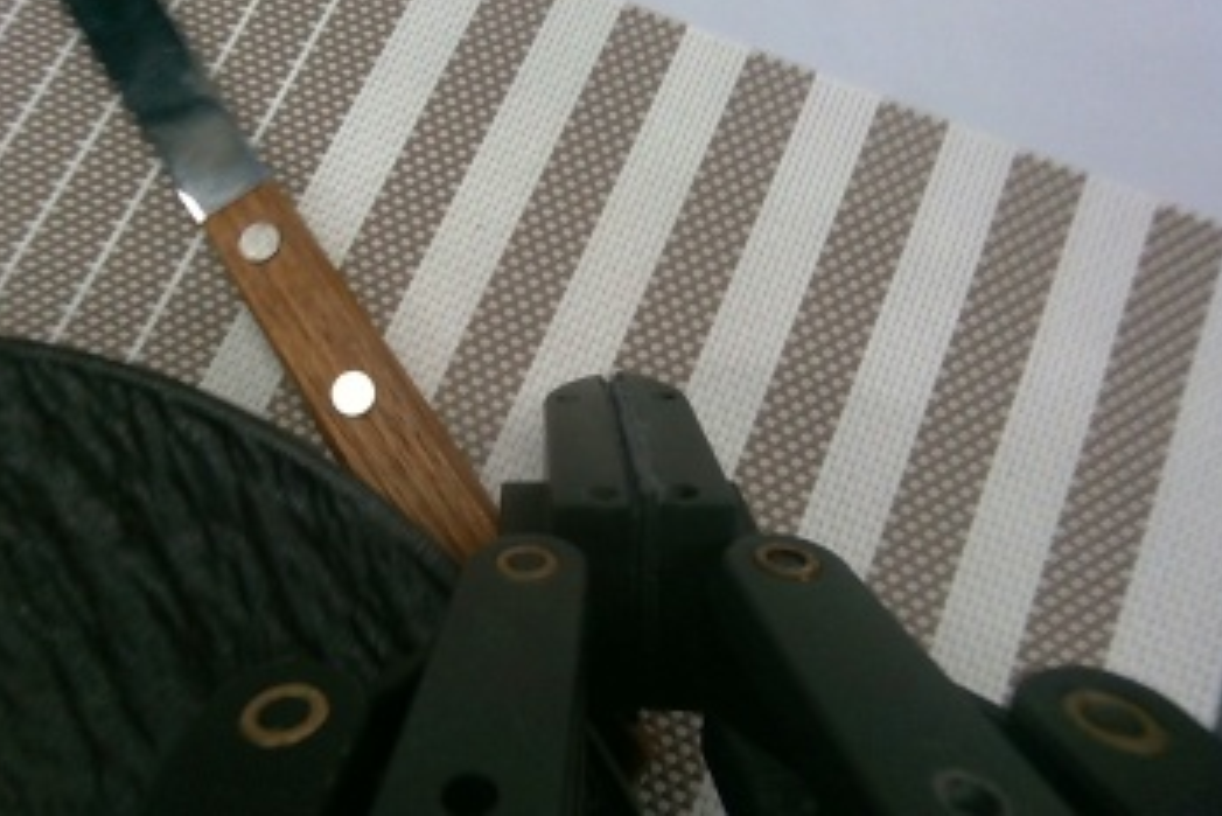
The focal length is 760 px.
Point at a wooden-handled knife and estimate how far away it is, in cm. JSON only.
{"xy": [323, 372], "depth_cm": 10.6}
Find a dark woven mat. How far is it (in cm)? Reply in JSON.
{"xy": [22, 569], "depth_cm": 9.5}
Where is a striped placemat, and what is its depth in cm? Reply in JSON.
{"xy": [880, 292], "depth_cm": 11.6}
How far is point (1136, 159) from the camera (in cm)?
12.0
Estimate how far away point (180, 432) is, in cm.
9.2
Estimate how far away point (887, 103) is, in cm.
12.3
